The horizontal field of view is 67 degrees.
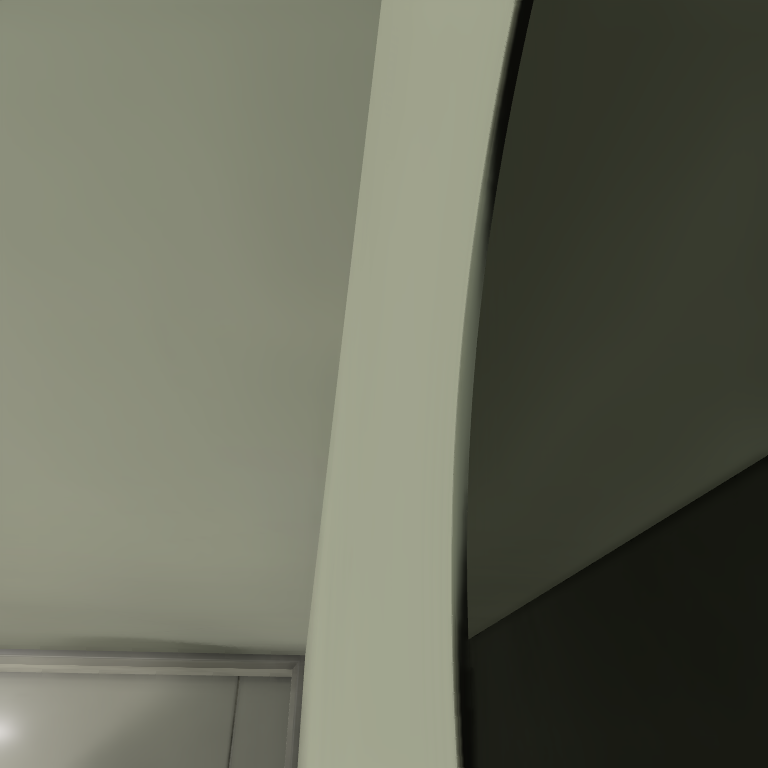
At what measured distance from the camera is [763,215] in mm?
117

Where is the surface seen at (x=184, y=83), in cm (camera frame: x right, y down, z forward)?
(-3.2, -4.9, 9.4)

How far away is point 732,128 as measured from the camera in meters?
0.10

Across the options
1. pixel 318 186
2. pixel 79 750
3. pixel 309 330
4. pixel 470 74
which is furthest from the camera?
pixel 79 750

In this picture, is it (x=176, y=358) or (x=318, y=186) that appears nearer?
(x=318, y=186)

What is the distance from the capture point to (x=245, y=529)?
287 millimetres

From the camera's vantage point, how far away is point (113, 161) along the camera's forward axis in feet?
0.35

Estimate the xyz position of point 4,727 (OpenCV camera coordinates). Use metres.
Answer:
(-0.451, 0.408, 0.689)

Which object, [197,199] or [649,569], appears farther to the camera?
[649,569]

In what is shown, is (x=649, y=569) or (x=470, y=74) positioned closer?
(x=470, y=74)

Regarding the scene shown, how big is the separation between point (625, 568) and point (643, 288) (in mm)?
215

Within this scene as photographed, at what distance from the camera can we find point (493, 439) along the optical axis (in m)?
0.20

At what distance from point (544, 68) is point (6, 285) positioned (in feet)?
0.41

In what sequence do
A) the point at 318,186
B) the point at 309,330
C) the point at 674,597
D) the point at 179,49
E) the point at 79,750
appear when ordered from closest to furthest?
the point at 179,49, the point at 318,186, the point at 309,330, the point at 674,597, the point at 79,750

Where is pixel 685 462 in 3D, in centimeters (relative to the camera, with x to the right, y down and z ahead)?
(11.4, 3.0, 21.9)

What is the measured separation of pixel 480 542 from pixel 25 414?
217 mm

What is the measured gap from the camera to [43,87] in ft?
0.31

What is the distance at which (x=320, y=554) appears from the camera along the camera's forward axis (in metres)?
0.23

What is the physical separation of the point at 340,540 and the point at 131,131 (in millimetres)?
79

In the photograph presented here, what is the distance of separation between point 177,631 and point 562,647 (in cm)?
35.9

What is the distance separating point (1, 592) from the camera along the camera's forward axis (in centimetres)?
40.7

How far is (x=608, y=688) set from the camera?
311 millimetres
